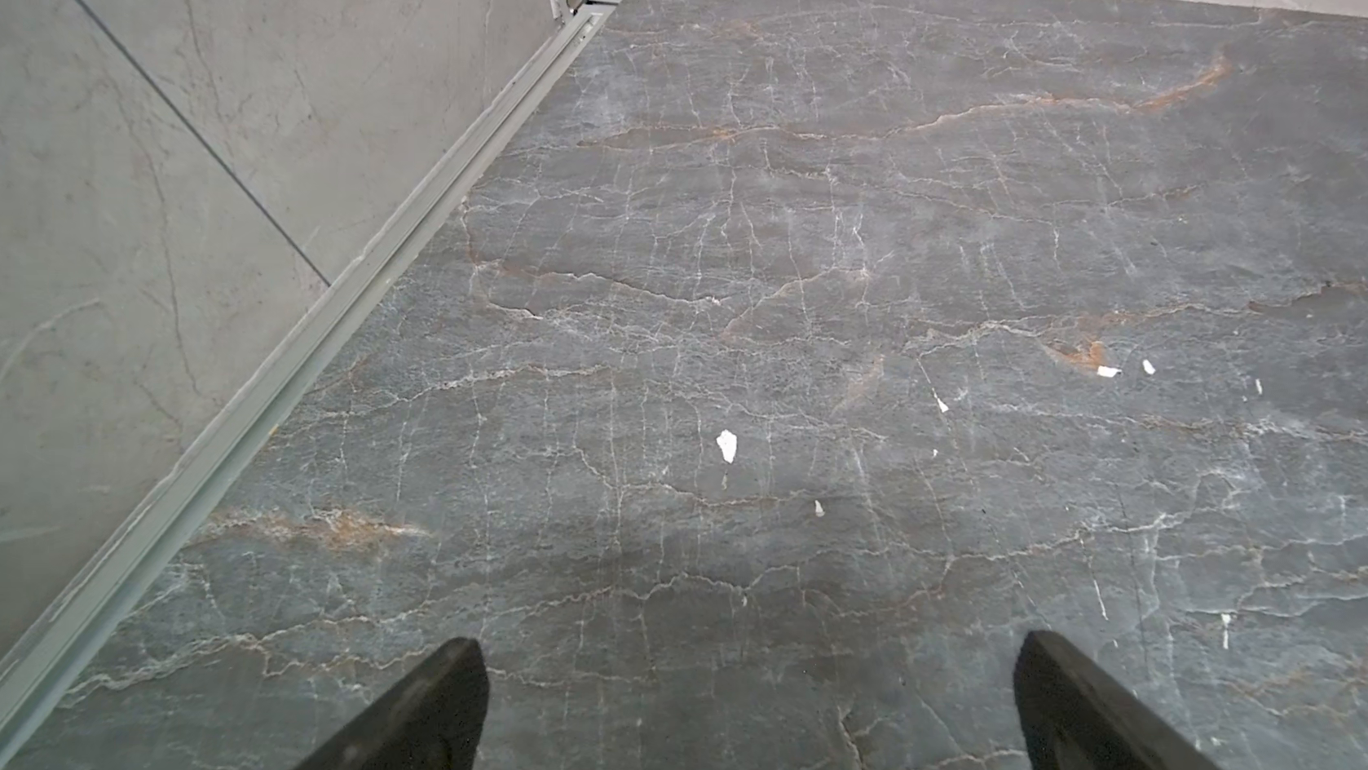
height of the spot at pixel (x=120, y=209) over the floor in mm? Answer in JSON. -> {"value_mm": 32}
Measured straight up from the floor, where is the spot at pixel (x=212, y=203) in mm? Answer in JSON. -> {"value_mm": 16}
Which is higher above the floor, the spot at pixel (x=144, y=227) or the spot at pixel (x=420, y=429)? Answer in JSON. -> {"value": "spot at pixel (x=144, y=227)"}
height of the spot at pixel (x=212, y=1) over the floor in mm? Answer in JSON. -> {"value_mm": 65}
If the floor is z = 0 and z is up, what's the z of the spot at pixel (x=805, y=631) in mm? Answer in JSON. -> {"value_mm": 0}
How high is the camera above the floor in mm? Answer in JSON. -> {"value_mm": 155}
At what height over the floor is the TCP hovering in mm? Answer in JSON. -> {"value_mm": 49}
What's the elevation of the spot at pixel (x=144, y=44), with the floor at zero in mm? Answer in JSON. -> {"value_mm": 65}
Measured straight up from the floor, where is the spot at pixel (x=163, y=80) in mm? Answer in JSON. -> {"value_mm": 54}
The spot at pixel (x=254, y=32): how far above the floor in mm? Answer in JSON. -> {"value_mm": 51}
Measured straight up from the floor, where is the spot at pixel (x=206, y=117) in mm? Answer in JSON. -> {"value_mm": 38}
